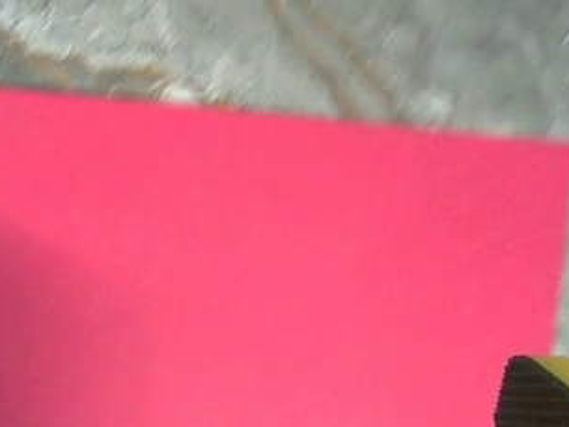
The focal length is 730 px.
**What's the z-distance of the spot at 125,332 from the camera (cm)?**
18.1

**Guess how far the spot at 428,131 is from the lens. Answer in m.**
0.155

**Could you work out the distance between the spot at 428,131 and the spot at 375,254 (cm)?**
2.9

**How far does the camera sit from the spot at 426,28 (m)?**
0.150

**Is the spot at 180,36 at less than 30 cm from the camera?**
Yes

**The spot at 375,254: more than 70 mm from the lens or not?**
Yes

